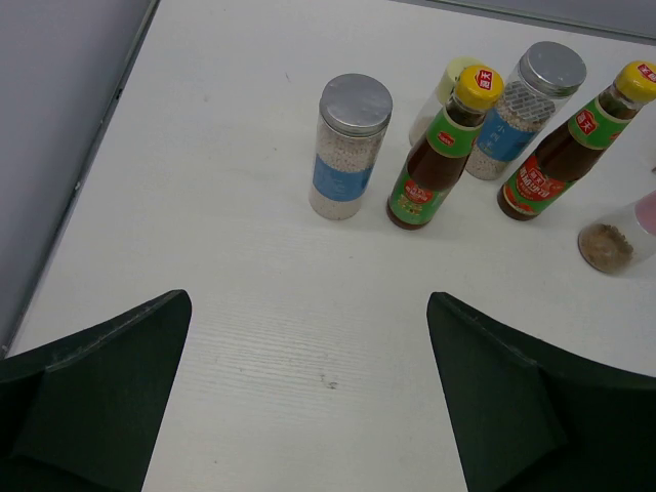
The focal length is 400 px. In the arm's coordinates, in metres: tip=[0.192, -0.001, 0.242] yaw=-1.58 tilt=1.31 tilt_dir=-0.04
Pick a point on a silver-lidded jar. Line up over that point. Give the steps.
Silver-lidded jar: pixel (356, 103)
Spot straight below the gripper: (292, 377)
Error right in the picture ≈ 0.038 m
Error up in the picture ≈ 0.185 m
Picture right, in the arm's axes = (cos(yaw), sin(yaw)) = (cos(-1.58), sin(-1.58)) = (-0.009, -1.000)
Picture up, in the arm's axes = (-sin(yaw), cos(yaw)) = (1.000, -0.009)
Move = error right × picture right + error up × picture up = 0.038 × (-0.009, -1.000) + 0.185 × (1.000, -0.009) = (0.185, -0.040) m
New position = tip + move = (0.192, -0.001) + (0.185, -0.040) = (0.377, -0.041) m
Distance to move = √(0.185² + (-0.040)²) = 0.189 m
Already lined up (within 0.02 m)? 0.189 ≥ 0.02, so no
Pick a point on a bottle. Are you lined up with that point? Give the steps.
Bottle: pixel (564, 158)
Spot straight below the gripper: (292, 377)
Error right in the picture ≈ 0.239 m
Error up in the picture ≈ 0.184 m
Picture right, in the arm's axes = (cos(yaw), sin(yaw)) = (cos(-1.58), sin(-1.58)) = (-0.009, -1.000)
Picture up, in the arm's axes = (-sin(yaw), cos(yaw)) = (1.000, -0.009)
Move = error right × picture right + error up × picture up = 0.239 × (-0.009, -1.000) + 0.184 × (1.000, -0.009) = (0.182, -0.241) m
New position = tip + move = (0.192, -0.001) + (0.182, -0.241) = (0.374, -0.242) m
Distance to move = √(0.182² + (-0.241)²) = 0.302 m
Lined up (within 0.02 m)? 0.302 ≥ 0.02, so no
